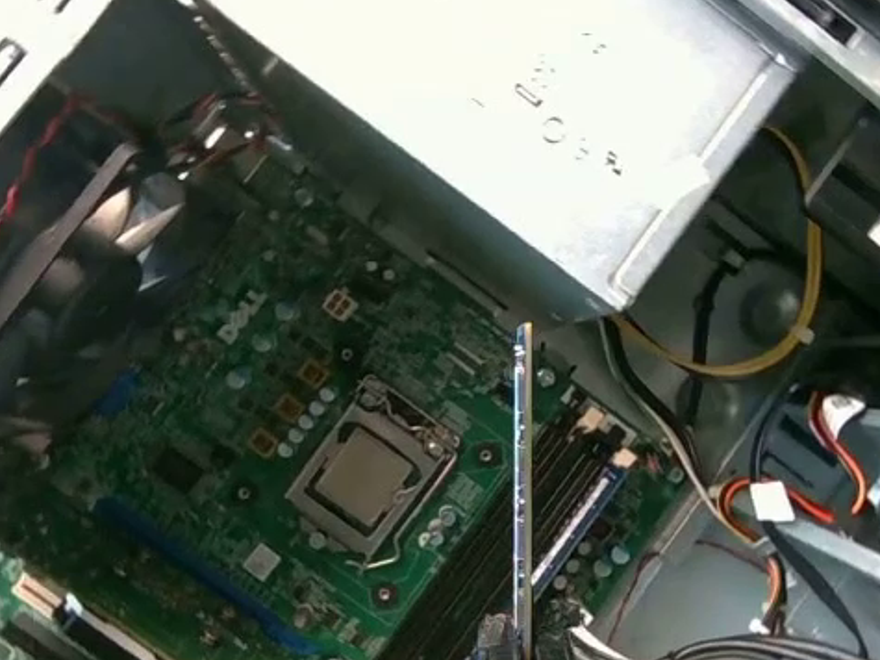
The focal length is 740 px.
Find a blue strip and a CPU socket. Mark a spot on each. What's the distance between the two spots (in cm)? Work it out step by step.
Blue strip: pixel (108, 508), depth ~ 30.7 cm
CPU socket: pixel (389, 453), depth ~ 31.7 cm
Offset in the image plane ~ 12.0 cm
Depth offset = 31.7 - 30.7 = 1.0 cm
Total distance = sqrt(offset in the image plane**2 + depth offset**2) = sqrt(12.0**2 + 1.0**2) = 12.0 cm
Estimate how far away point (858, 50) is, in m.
0.178
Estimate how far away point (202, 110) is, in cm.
23.9
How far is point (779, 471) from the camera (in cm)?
33.7
